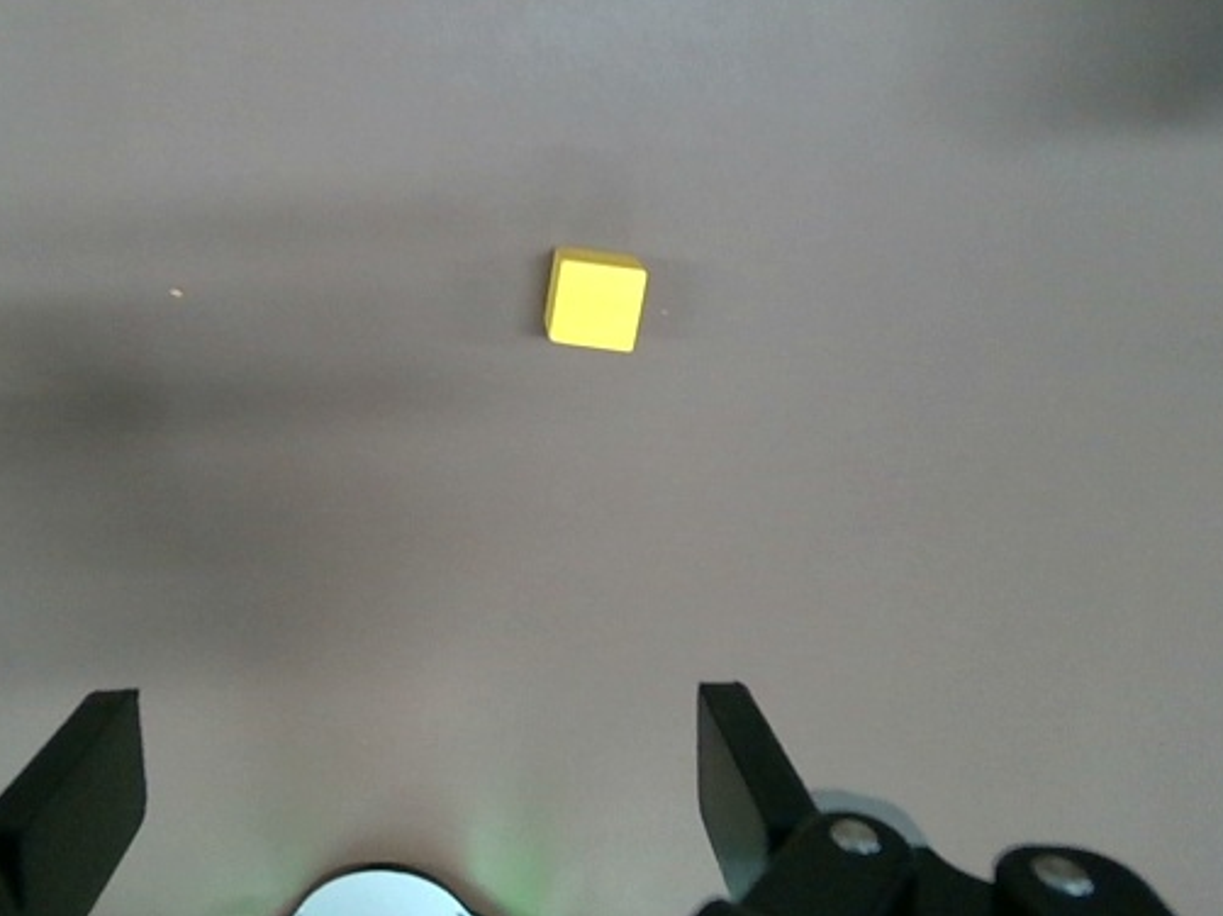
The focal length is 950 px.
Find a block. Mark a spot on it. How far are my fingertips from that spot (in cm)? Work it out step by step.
Where the fingertips would meet: pixel (421, 702), depth ≈ 16.4 cm
Block: pixel (593, 303), depth ≈ 54.2 cm
Forward = object depth - fingertip depth = 54.2 - 16.4 = 37.8 cm
Right of the fingertips ≈ 7.4 cm
Down from the fingertips ≈ -9.2 cm
Distance = √(forward² + right² + down²) = √(37.8² + 7.4² + (-9.2)²) = 39.6 cm
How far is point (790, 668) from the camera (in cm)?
66.5
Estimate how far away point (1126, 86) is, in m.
0.55
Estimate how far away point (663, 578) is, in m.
0.65
